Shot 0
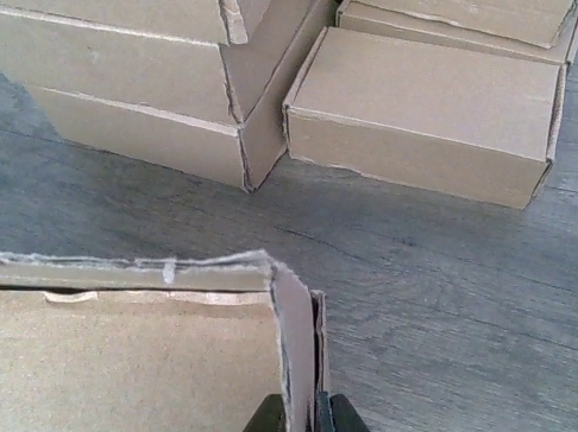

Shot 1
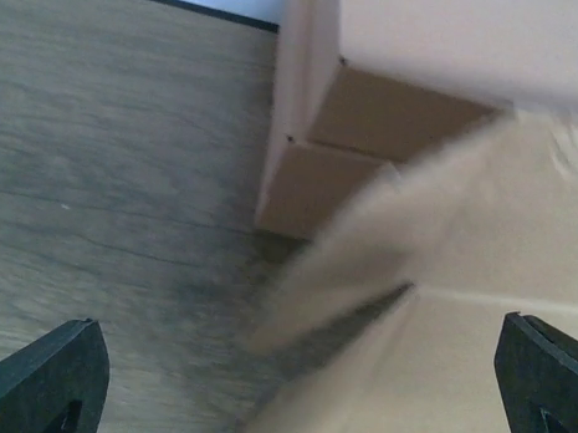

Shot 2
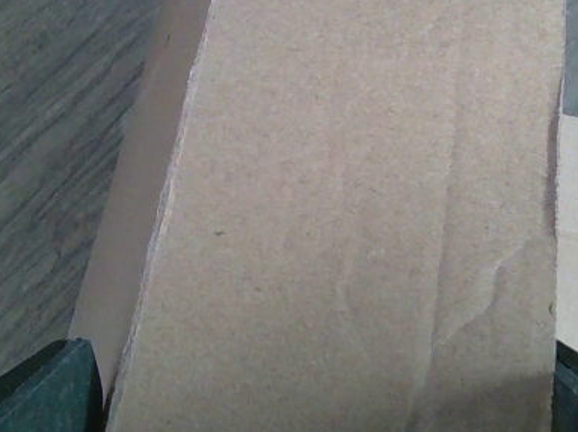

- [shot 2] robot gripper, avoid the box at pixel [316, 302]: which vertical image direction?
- Down.
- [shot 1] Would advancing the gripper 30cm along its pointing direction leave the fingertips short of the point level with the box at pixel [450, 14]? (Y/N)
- N.
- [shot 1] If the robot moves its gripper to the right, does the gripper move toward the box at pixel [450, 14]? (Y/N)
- Y.
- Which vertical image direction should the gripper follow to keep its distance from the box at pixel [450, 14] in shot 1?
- Down.
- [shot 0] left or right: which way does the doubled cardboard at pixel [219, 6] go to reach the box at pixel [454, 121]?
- Right.
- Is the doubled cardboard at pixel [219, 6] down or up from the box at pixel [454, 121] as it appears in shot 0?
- Up.
